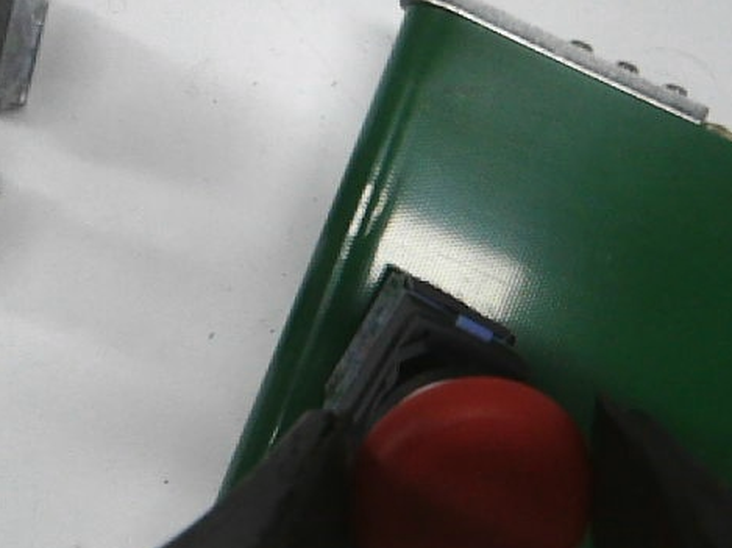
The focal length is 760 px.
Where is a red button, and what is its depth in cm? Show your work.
Position in the image: (473, 473)
Opposite edges: (355, 497), (587, 497)
Size in pixels = 587 - 355 = 232 px
True size ≈ 3.7 cm
Distance from the camera = focal length * true size / size in pixels = 760 * 3.7 / 232 = 12.1 cm
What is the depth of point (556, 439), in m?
0.120
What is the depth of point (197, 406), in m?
0.247
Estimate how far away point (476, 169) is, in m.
0.187
